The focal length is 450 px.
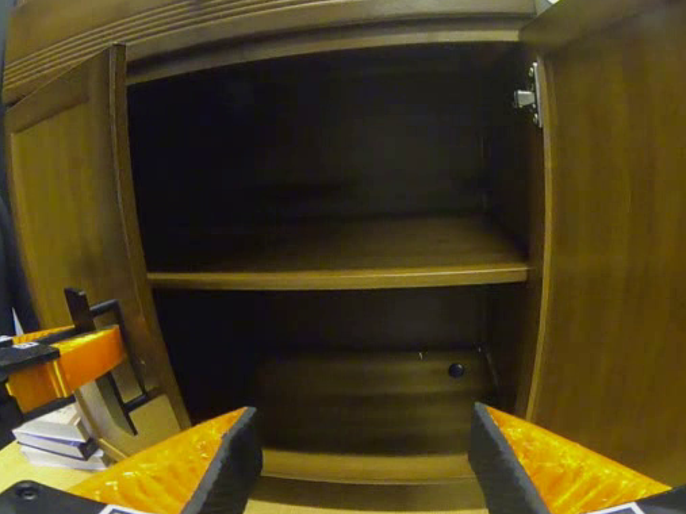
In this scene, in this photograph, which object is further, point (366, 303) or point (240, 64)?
point (366, 303)

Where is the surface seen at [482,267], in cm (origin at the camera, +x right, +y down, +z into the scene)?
(11.4, 1.0, 34.2)

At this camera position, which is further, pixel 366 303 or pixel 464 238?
pixel 366 303

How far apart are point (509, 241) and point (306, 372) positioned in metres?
0.437

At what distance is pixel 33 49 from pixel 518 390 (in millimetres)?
653

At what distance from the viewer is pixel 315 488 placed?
0.535 meters

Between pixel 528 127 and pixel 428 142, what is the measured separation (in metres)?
0.342

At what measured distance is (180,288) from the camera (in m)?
0.385

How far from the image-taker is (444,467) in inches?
17.30

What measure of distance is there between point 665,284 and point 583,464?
0.108m

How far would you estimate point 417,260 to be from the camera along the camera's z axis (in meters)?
0.381

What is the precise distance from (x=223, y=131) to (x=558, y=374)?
2.055 ft

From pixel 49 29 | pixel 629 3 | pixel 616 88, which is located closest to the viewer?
pixel 629 3

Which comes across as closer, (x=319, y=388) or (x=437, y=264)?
(x=437, y=264)

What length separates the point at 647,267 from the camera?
0.166 m

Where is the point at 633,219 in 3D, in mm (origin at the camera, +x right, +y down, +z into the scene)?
(140, -19, 175)

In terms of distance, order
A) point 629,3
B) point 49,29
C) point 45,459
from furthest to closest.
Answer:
1. point 45,459
2. point 49,29
3. point 629,3

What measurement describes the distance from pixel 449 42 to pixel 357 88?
1.170 ft

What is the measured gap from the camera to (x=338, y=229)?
551 mm

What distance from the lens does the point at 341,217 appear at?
25.78 inches

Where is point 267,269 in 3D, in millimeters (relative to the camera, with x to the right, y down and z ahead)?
(-69, 14, 392)

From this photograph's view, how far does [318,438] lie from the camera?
519 mm

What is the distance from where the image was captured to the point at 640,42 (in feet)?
0.439
